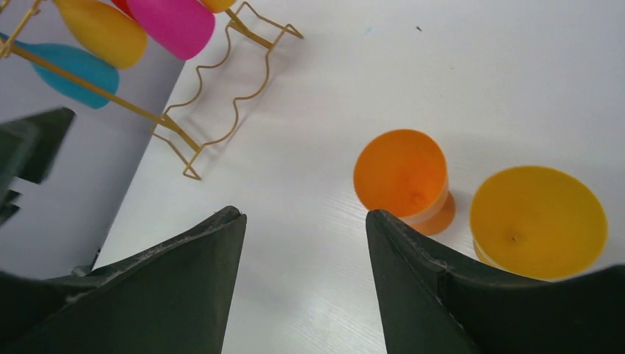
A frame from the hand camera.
which one closer to camera, the surface at (498, 36) or the surface at (509, 336)?
Answer: The surface at (509, 336).
Camera-to-surface at (400, 211) range in cm? No need to be exact. Don't use digits.
Answer: Thirty-six centimetres.
Quick check: how far is the surface at (400, 211) from the surface at (256, 57) in cm? No need to be exact. Don't use digits.
Answer: Forty-five centimetres.
How far is the surface at (417, 215) from me, looking through this camera in cm? No need to be exact. Don't use digits.
Answer: Twenty-seven centimetres.
how far away is the surface at (458, 327) from the camera in this shot
I need it in cm. No need to be exact. Don't use digits.
Answer: Six centimetres.
